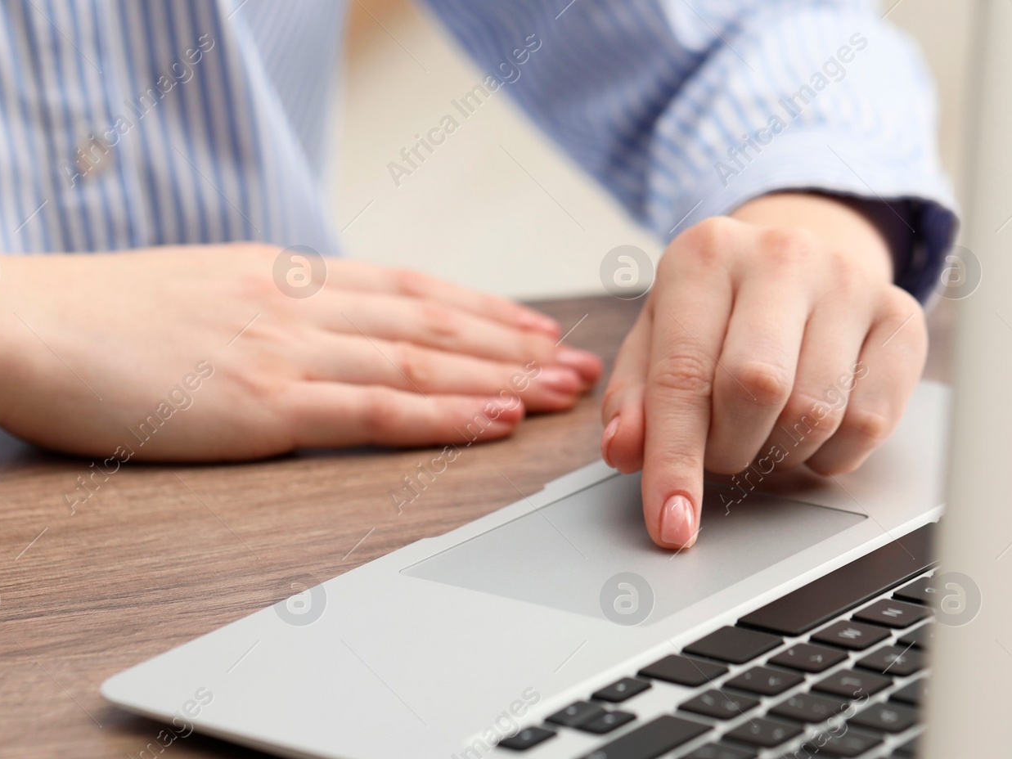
- measured distance the laptop keyboard at [786, 702] to the shirt cuff at [847, 181] (centimeters): 33
- the shirt cuff at [847, 181] depth (centimeters): 64
- the laptop keyboard camera range (centimeters): 35
- the black keyboard key at [847, 585] → the point at [294, 296] length (centimeters): 26
- the point at [294, 296] depth from viewpoint (centimeters): 60
